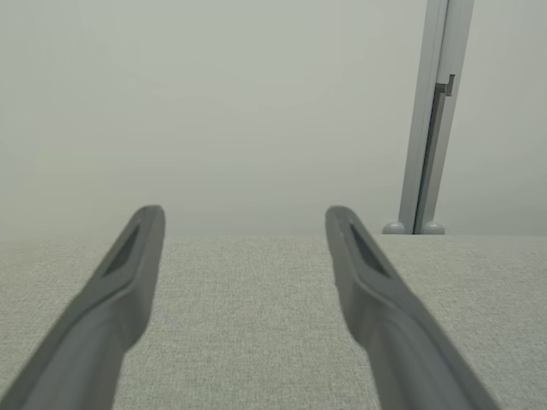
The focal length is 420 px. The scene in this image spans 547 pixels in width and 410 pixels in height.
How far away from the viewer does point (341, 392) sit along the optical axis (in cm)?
26.3

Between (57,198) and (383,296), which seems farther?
(57,198)

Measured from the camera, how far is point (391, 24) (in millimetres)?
626

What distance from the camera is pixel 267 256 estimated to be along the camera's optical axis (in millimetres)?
423

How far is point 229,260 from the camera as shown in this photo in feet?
1.352

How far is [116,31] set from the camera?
630mm

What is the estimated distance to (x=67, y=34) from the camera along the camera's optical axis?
633 millimetres

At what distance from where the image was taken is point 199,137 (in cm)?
69.9

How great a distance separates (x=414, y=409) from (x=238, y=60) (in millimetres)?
643

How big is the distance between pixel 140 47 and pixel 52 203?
334 mm

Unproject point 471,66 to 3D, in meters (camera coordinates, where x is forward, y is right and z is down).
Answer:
(0.652, 0.309, -0.216)

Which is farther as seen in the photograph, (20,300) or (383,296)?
(20,300)

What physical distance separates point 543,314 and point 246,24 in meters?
0.527

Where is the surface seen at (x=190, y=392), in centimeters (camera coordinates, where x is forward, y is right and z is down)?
(26.4, -5.2, 11.7)

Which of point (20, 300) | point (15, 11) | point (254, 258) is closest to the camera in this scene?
point (20, 300)

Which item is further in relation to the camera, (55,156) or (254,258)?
(55,156)

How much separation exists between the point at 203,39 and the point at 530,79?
51.4 cm

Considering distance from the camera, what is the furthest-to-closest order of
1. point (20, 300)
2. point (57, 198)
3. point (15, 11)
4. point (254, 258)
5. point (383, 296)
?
point (57, 198) > point (15, 11) > point (254, 258) > point (20, 300) > point (383, 296)

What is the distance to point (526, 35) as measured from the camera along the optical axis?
632mm

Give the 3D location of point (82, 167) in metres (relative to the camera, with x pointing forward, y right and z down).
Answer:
(0.724, -0.334, -0.066)

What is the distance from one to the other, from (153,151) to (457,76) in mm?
509

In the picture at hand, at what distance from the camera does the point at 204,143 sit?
70.4 centimetres

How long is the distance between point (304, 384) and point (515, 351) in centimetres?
15.0
